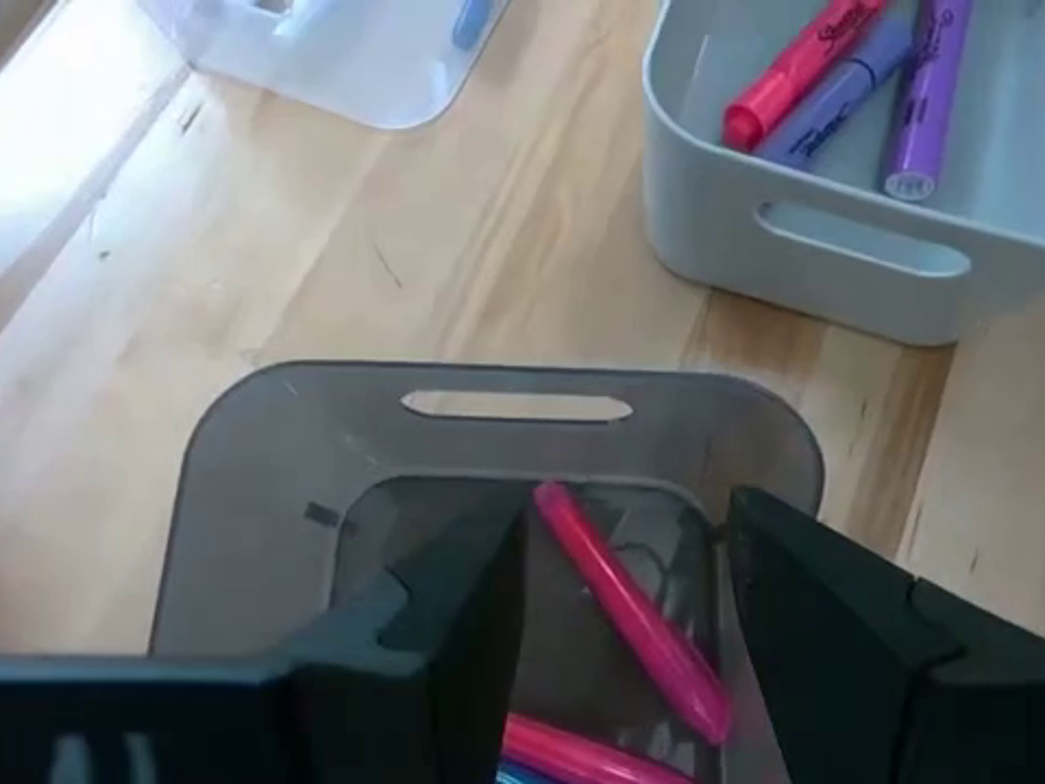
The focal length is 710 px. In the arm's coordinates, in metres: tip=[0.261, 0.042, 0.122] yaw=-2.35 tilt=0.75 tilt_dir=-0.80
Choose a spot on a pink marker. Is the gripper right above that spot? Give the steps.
Pink marker: at (682, 674)
Spot straight below the gripper: (605, 608)
Error right in the image ≈ 0.022 m
Error up in the image ≈ -0.019 m
Image right, in the arm's axes = (cos(yaw), sin(yaw)) = (cos(-2.35), sin(-2.35)) = (-0.703, -0.711)
Image up, in the arm's axes = (-sin(yaw), cos(yaw)) = (0.711, -0.703)
Move = error right · image right + error up · image up = 0.022 · (-0.703, -0.711) + (-0.019) · (0.711, -0.703) = (-0.029, -0.002) m
Target = tip + move = (0.261, 0.042) + (-0.029, -0.002) = (0.232, 0.040) m
Distance to move = √((-0.029)² + (-0.002)²) = 0.029 m
Lined up (within 0.02 m)? 0.029 ≥ 0.02, so no
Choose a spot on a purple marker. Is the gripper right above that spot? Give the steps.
Purple marker: at (928, 88)
Spot straight below the gripper: (605, 608)
Error right in the image ≈ 0.121 m
Error up in the image ≈ 0.183 m
Image right, in the arm's axes = (cos(yaw), sin(yaw)) = (cos(-2.35), sin(-2.35)) = (-0.703, -0.711)
Image up, in the arm's axes = (-sin(yaw), cos(yaw)) = (0.711, -0.703)
Move = error right · image right + error up · image up = 0.121 · (-0.703, -0.711) + 0.183 · (0.711, -0.703) = (0.045, -0.215) m
Target = tip + move = (0.261, 0.042) + (0.045, -0.215) = (0.306, -0.173) m
Distance to move = √(0.045² + (-0.215)²) = 0.220 m
Lined up (within 0.02 m)? 0.220 ≥ 0.02, so no
